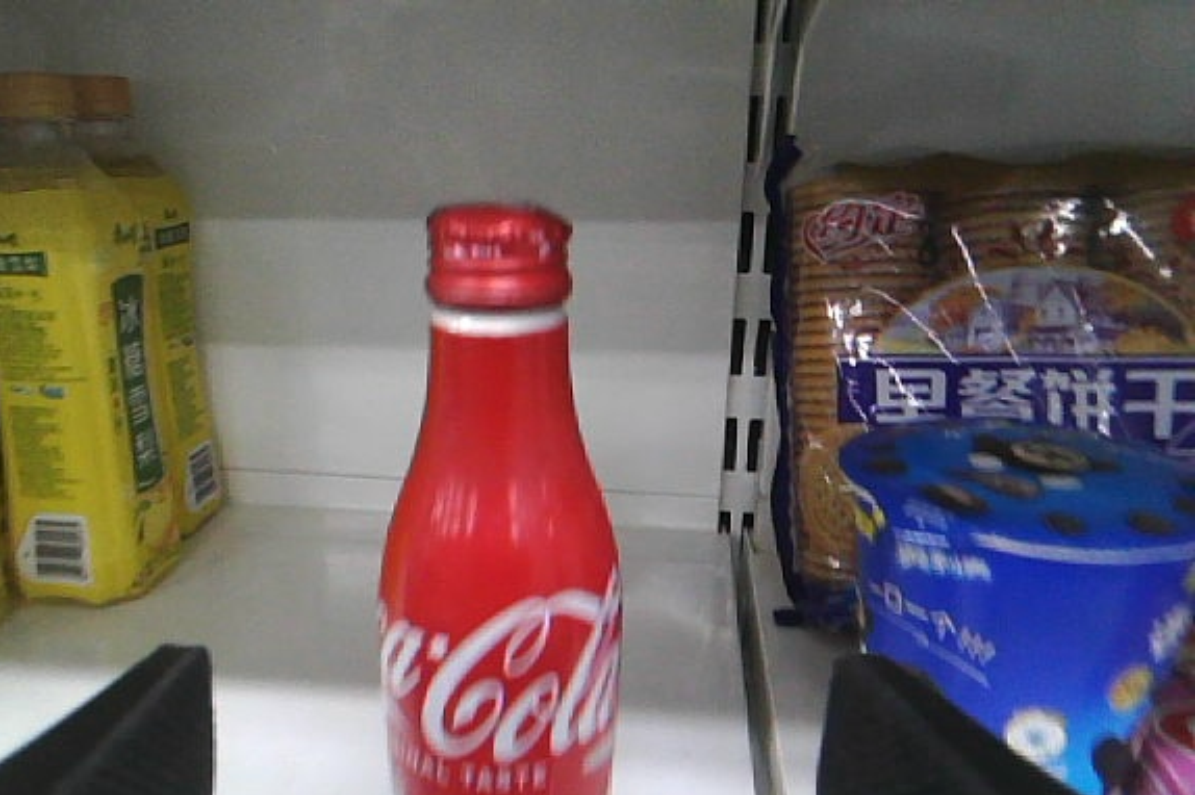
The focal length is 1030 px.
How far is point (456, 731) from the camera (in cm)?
20.5
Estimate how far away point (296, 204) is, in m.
0.501
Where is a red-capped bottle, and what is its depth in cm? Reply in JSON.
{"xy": [498, 573], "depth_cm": 19.7}
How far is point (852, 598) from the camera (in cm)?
40.5
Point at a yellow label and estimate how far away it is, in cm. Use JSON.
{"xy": [51, 250], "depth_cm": 39.4}
